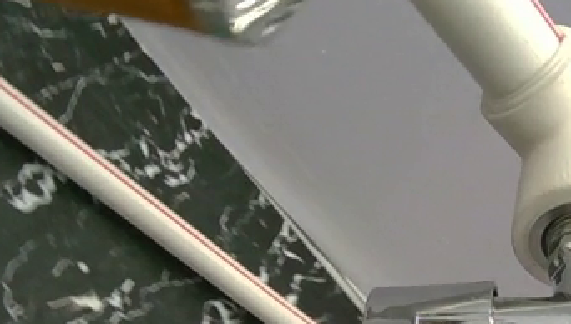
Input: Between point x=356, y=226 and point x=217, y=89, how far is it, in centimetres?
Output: 17 cm
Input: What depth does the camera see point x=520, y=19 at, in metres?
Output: 0.18 m
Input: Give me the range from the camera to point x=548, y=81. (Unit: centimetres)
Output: 18 cm
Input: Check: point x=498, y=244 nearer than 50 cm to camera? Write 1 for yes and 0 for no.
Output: 0
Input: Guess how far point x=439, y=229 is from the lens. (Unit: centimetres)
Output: 65 cm
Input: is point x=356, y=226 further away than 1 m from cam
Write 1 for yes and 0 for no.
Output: 0
